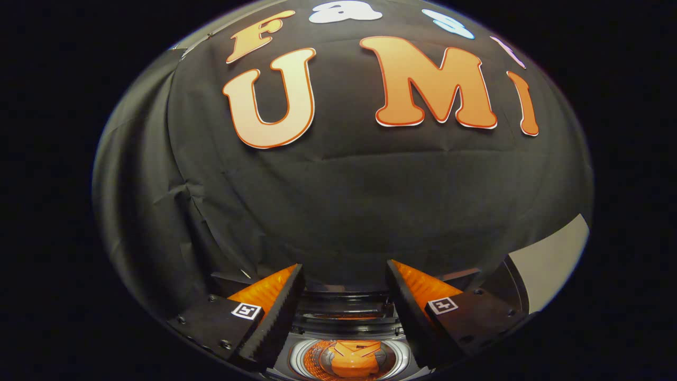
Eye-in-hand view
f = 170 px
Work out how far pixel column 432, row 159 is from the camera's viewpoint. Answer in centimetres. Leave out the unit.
39.4
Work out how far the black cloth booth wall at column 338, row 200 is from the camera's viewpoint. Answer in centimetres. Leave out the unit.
49.1
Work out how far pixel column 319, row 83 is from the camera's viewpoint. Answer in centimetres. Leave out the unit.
32.8
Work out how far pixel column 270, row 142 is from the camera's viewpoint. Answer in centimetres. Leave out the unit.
42.4
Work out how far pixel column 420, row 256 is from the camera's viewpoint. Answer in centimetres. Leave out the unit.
55.5
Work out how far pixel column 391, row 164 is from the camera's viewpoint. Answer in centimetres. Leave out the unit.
41.8
